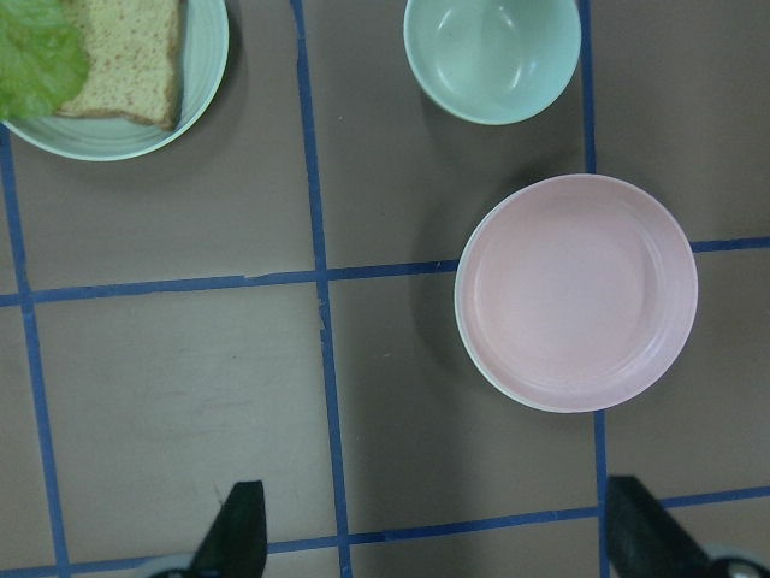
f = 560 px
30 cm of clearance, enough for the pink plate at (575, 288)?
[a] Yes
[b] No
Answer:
[a] Yes
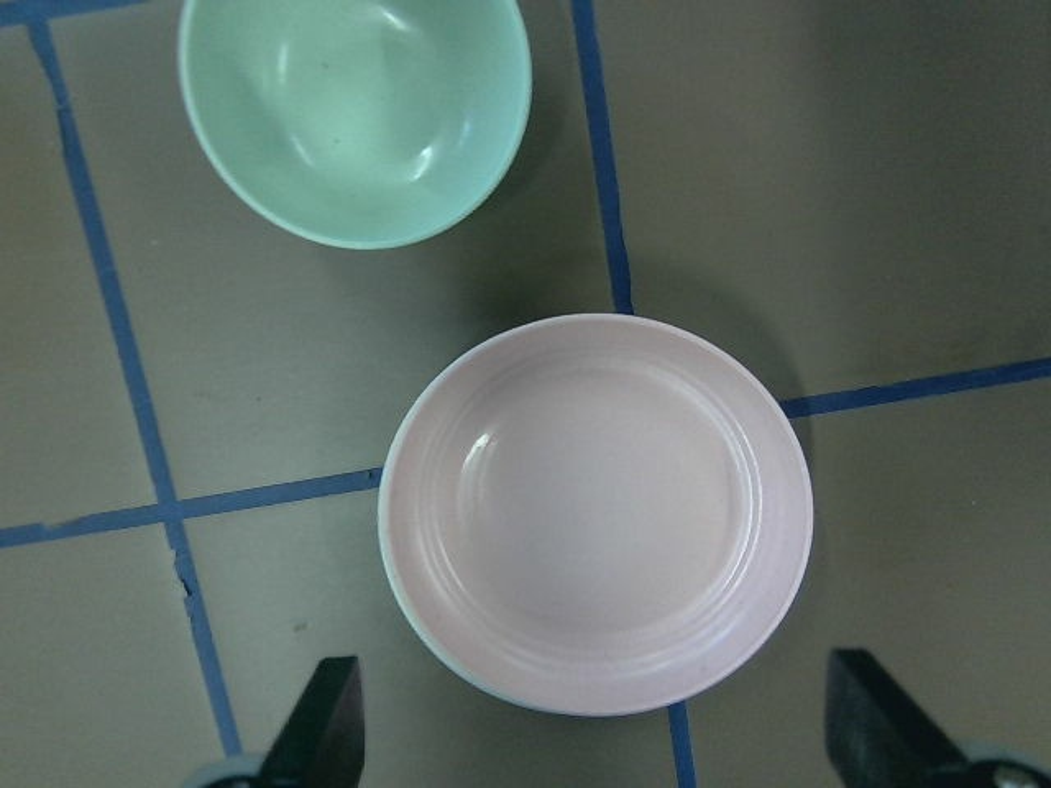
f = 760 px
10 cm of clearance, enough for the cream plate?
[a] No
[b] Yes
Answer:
[a] No
